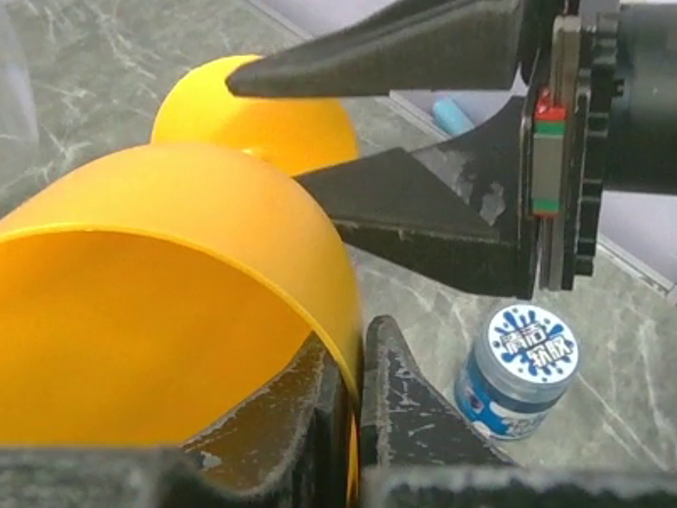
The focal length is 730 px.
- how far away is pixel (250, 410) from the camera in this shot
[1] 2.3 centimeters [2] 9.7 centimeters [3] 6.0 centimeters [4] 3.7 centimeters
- 2
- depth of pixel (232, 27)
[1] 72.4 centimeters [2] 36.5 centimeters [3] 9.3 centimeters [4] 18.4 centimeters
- 1
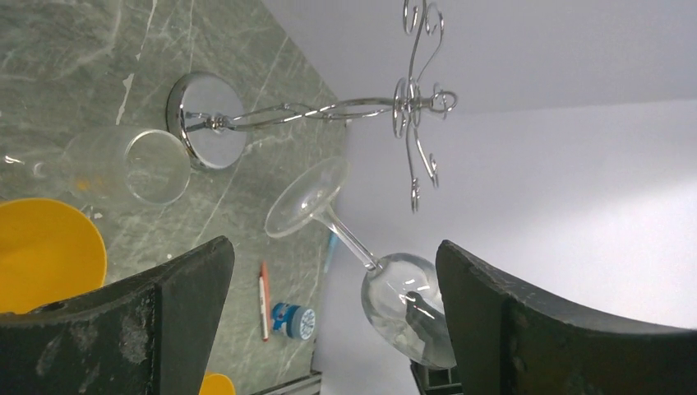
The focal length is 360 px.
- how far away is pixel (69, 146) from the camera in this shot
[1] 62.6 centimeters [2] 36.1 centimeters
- 2
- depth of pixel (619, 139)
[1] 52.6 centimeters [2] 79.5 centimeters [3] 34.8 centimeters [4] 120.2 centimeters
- 2
